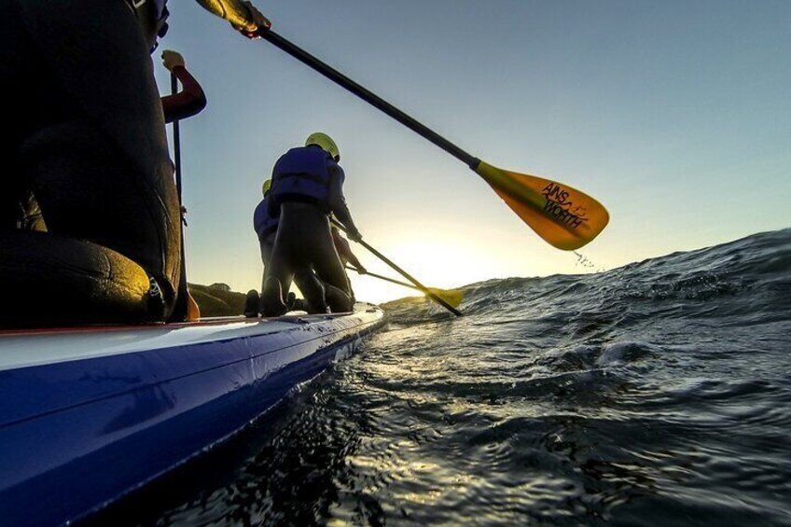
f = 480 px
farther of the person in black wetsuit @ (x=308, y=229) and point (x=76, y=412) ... person in black wetsuit @ (x=308, y=229)
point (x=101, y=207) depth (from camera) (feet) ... 4
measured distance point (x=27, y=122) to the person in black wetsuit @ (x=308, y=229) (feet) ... 6
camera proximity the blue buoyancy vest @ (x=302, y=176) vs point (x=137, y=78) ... point (x=137, y=78)
